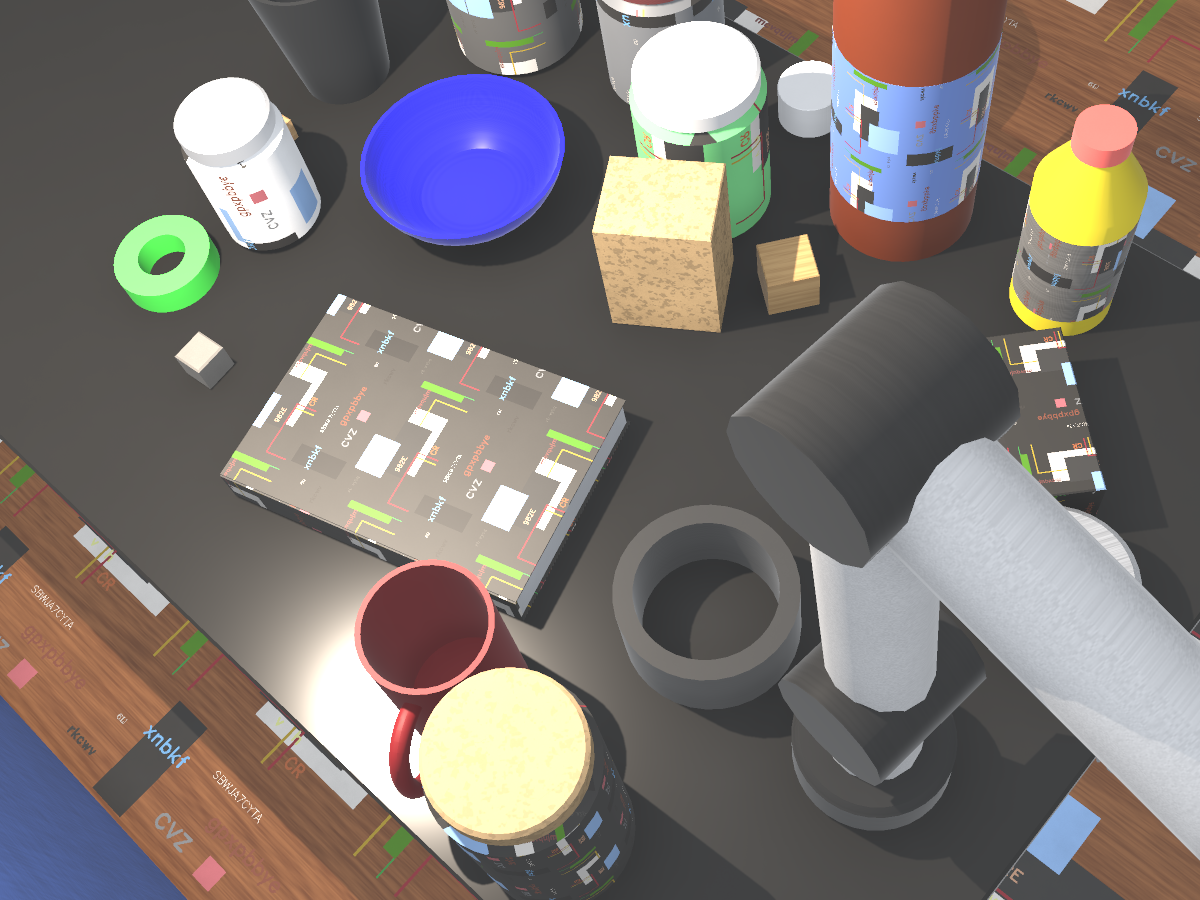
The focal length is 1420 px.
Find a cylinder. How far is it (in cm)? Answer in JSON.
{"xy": [806, 99], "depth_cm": 89.8}
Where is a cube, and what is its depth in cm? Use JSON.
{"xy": [788, 274], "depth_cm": 83.3}
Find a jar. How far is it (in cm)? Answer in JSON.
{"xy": [247, 163], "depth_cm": 85.8}
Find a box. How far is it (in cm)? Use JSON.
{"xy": [665, 242], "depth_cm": 78.4}
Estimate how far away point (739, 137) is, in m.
0.804
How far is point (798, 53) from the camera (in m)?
1.897
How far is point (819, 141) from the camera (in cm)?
91.5
